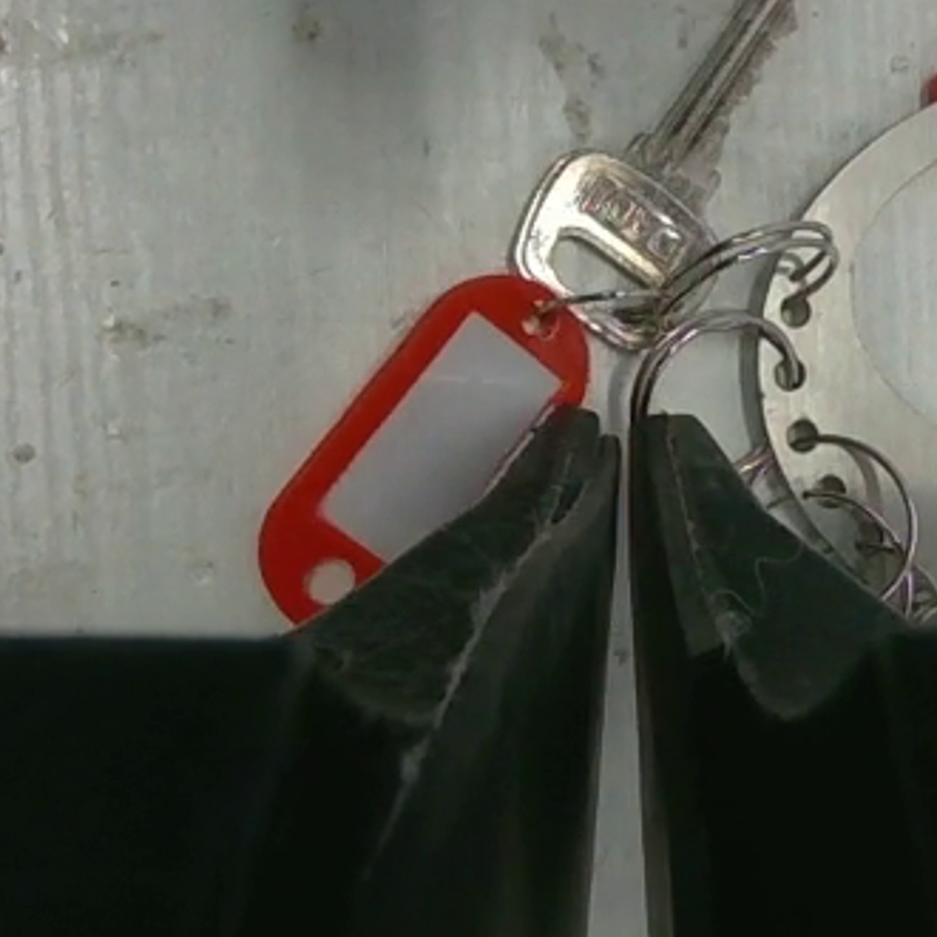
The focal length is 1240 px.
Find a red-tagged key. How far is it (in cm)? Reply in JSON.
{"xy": [481, 370], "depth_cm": 15.2}
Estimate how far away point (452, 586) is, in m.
0.09
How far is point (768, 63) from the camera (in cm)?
16.4
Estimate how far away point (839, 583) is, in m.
0.09
